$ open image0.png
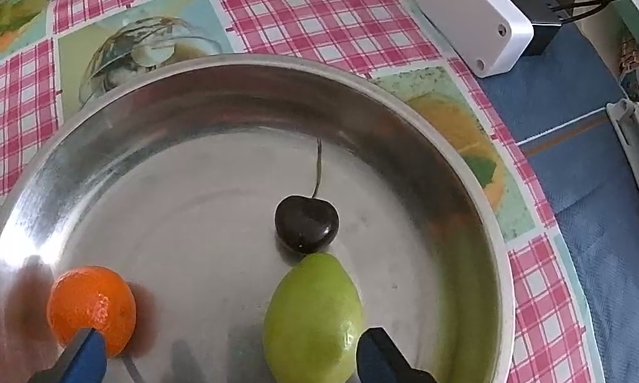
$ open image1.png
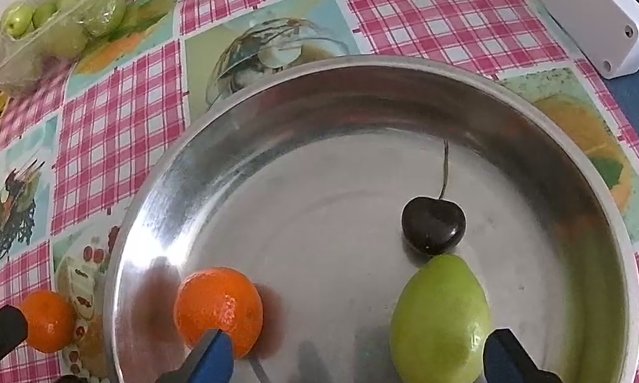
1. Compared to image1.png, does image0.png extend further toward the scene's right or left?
right
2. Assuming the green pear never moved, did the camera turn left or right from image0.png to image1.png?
left
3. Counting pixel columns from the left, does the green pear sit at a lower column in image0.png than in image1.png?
yes
